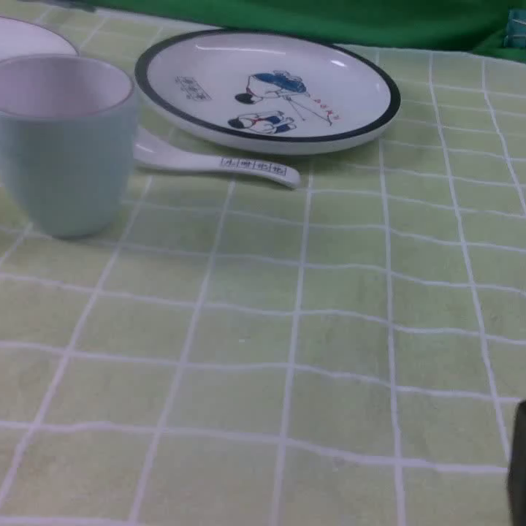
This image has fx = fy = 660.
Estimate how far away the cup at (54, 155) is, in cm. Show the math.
Real span ≈ 9.2 cm
Opposite edges: (54, 55), (54, 236)
Span in pixels = 236 − 55 = 181 px
Distance = focal length × real span / span in pixels = 660 × 9.2 / 181 = 33.5 cm
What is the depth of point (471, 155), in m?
0.472
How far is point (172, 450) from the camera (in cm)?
25.4
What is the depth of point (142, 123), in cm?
43.5
